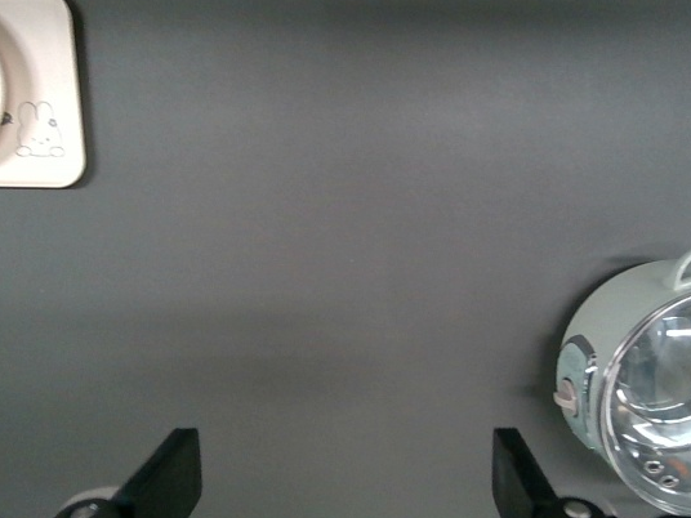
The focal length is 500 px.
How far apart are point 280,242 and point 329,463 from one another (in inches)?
11.62

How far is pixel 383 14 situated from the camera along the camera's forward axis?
1.788ft

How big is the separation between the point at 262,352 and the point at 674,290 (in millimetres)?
460

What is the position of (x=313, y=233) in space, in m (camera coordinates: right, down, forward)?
(-0.037, -0.030, 0.595)

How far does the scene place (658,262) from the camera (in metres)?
0.541

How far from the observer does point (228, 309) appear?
0.621 metres

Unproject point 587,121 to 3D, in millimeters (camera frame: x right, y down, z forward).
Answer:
(269, -153, 543)

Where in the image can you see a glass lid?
(676, 383)

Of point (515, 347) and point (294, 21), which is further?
point (515, 347)

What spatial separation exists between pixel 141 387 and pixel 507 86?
57.7 cm

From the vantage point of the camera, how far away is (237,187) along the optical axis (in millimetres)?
593

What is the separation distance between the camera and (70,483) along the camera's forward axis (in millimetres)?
685

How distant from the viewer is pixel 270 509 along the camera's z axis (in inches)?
26.24

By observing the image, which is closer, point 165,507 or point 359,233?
point 165,507

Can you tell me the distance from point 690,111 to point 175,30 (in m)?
0.578

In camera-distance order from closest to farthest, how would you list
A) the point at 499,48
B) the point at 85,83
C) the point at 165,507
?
the point at 165,507 → the point at 499,48 → the point at 85,83

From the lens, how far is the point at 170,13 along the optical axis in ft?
1.858

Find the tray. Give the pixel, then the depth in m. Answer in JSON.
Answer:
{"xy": [53, 75], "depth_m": 0.588}

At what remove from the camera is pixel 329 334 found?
61.5cm
